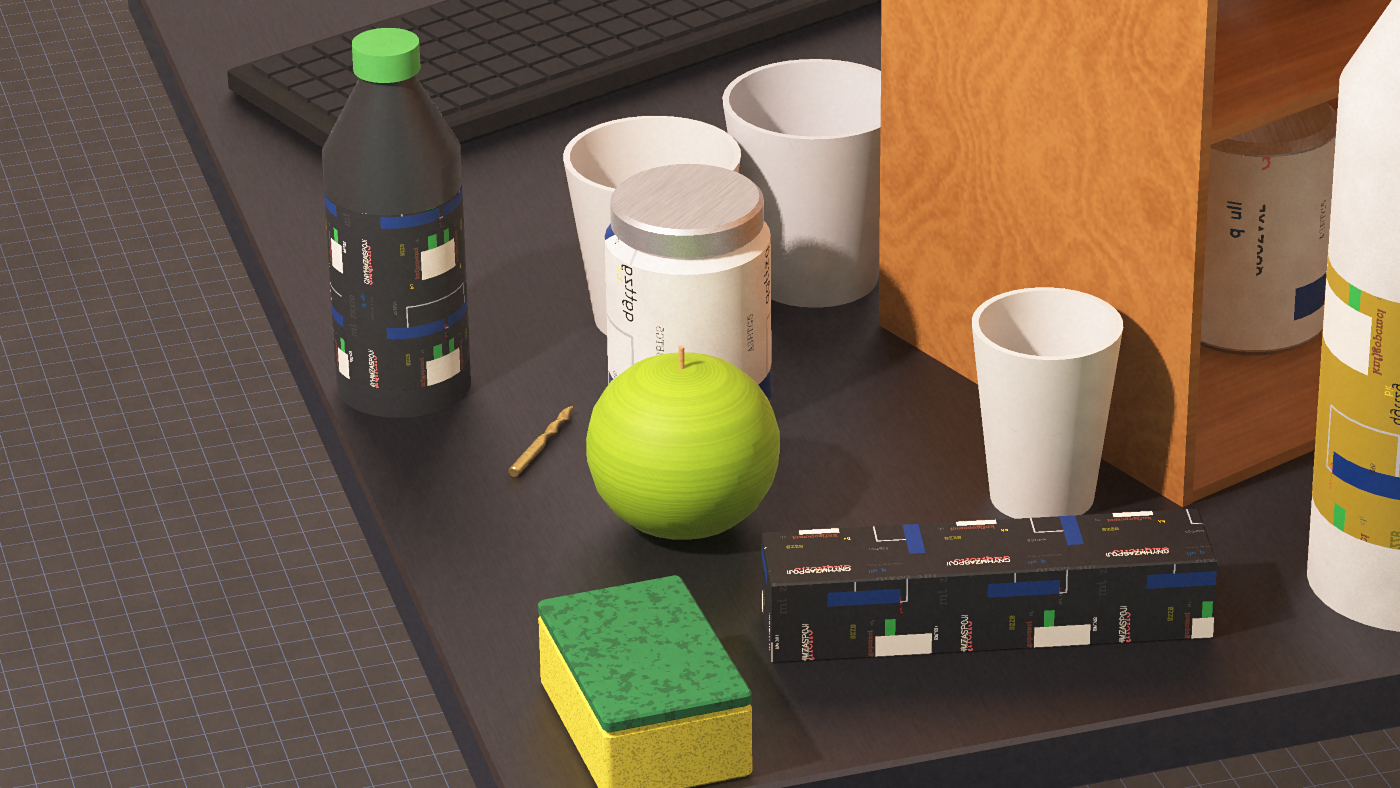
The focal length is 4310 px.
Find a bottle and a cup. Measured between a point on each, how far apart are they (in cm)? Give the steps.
Bottle: pixel (395, 238), depth ≈ 193.2 cm
Cup: pixel (1045, 396), depth ≈ 185.0 cm
Difference in the image plane ≈ 29.3 cm
Depth difference = 193.2 − 185.0 = 8.2 cm
Straight-line distance = √(difference in the image plane² + depth difference²) = √(29.3² + 8.2²) = 30.4 cm
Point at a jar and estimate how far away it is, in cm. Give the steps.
Position in the image: (689, 269)
Edge pixels: (606, 283), (770, 282)
Size in the image = √((770 − 606)² + (283 − 282)²) = 164 px
Actual size ≈ 7.4 cm
Depth = focal length × actual size / size in the image = 4310 × 7.4 / 164 = 194.5 cm
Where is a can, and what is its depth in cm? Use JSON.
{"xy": [1269, 234], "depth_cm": 197.1}
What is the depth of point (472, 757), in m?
1.767
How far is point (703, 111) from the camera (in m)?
2.254
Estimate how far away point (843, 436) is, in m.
1.958
